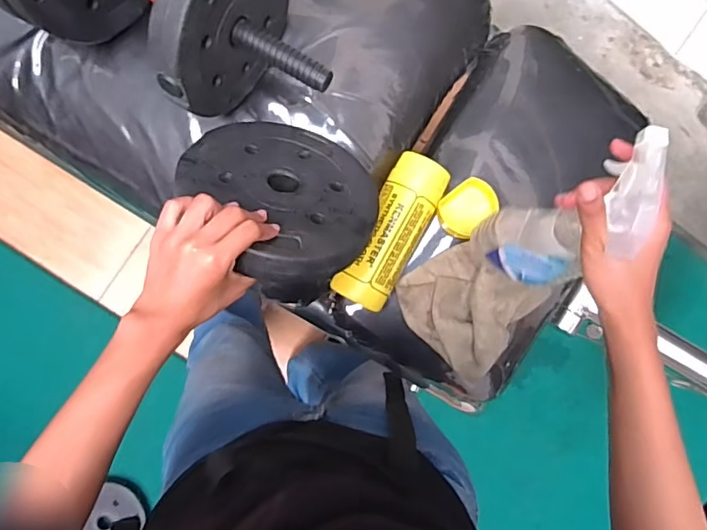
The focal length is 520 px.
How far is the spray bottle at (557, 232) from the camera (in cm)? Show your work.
Edges: (479, 250), (669, 140)
True size ≈ 18.9 cm
Size in the image = √((669 − 479)² + (250 − 140)²) = 220 px
Distance = focal length × true size / size in the image = 520 × 18.9 / 220 = 44.7 cm
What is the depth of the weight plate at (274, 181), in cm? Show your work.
Edges: (208, 130), (345, 268)
True size ≈ 18.8 cm
Size in the image = √((345 − 208)² + (268 − 130)²) = 194 px
Distance = focal length × true size / size in the image = 520 × 18.8 / 194 = 50.4 cm
